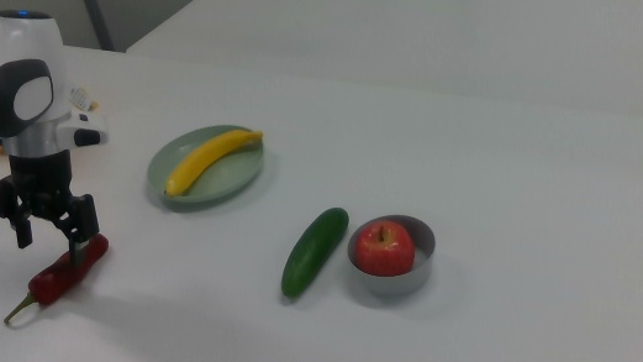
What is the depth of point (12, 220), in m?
1.048
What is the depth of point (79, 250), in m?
1.027
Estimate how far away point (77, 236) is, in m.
1.017
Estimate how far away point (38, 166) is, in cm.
96.9
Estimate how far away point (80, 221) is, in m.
0.997
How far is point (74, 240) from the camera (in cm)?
101.4
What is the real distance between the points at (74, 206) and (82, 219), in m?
0.020
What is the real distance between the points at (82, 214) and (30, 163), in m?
0.094
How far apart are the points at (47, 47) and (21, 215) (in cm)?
25.9
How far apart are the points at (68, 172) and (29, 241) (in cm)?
14.9
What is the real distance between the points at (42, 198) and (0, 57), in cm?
23.6
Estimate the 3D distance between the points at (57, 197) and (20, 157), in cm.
7.0
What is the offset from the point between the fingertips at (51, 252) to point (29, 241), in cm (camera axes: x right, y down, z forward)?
-3.8, -1.3, 1.6
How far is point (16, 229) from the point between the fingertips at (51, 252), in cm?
5.8
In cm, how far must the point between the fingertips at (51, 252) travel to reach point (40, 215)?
6.6
